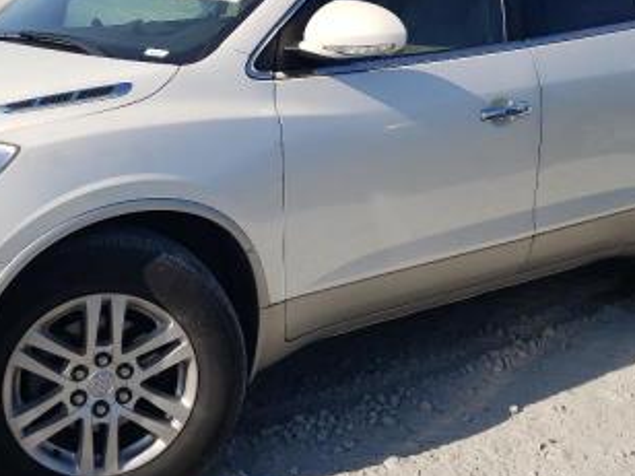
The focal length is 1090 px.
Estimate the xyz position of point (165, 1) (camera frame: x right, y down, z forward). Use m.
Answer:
(-0.53, -0.83, 3.74)

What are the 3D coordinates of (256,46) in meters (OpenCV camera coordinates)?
(-0.19, -0.59, 3.34)

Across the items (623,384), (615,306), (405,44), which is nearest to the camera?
(405,44)

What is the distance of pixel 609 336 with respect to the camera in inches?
188

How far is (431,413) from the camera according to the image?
395 centimetres

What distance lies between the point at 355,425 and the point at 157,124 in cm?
135

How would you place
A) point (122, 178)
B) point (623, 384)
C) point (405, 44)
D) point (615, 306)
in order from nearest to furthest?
point (122, 178)
point (405, 44)
point (623, 384)
point (615, 306)

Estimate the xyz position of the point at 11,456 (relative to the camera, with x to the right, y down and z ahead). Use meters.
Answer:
(-0.83, 0.59, 2.96)

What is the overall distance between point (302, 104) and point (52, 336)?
3.42 ft

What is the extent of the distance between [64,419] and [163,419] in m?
0.30

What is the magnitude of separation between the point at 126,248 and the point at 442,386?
5.31 feet

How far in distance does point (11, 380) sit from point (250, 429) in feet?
3.51

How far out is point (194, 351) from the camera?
315 centimetres

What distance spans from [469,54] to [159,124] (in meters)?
1.28

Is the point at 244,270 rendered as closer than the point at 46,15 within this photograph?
Yes

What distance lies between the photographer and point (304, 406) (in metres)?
3.94

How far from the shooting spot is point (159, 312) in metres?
3.08

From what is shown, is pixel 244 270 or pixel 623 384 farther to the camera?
pixel 623 384

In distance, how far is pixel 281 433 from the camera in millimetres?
3727

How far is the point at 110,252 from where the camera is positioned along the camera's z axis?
297cm

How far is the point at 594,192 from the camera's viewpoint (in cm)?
430

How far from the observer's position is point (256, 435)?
371 cm

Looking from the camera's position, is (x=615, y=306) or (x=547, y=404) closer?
(x=547, y=404)
